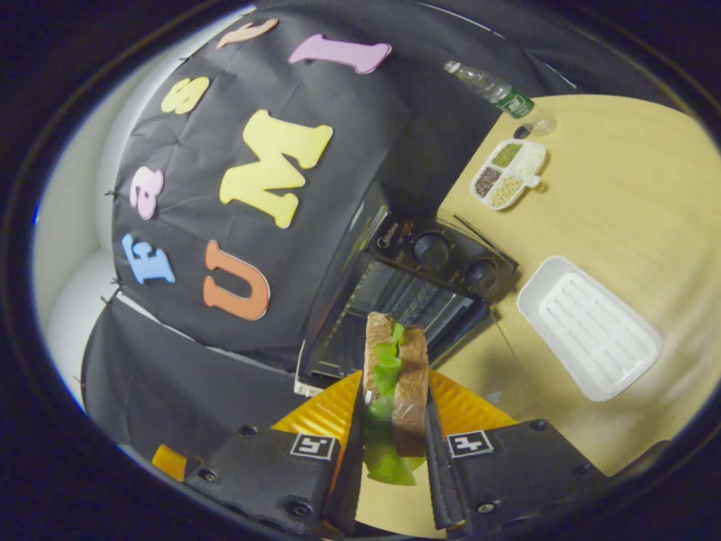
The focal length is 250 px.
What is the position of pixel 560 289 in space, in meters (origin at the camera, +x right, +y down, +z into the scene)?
(0.212, 0.022, 0.189)

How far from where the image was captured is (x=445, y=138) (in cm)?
48.7

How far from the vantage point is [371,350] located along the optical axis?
0.376 ft

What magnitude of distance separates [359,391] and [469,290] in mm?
188

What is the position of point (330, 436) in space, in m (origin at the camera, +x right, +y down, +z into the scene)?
(-0.013, 0.066, 0.064)

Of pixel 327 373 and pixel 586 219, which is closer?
pixel 586 219

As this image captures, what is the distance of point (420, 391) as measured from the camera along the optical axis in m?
0.095

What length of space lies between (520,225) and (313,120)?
55.9cm

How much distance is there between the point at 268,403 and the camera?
2.491 ft

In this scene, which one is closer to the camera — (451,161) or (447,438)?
(447,438)

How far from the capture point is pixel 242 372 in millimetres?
765

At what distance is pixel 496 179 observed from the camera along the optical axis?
338mm

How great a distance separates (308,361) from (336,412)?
26.1 cm

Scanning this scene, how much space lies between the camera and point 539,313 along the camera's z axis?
0.206 meters

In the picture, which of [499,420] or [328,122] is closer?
[499,420]

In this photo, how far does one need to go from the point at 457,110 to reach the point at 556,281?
544mm

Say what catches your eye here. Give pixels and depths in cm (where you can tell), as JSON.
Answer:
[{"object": "empty white ribbed tray", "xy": [589, 327], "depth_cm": 13.8}, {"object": "white divided dish", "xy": [508, 164], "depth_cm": 31.6}, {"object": "clear bottle", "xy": [493, 89]}]

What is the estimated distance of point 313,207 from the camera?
0.626 m
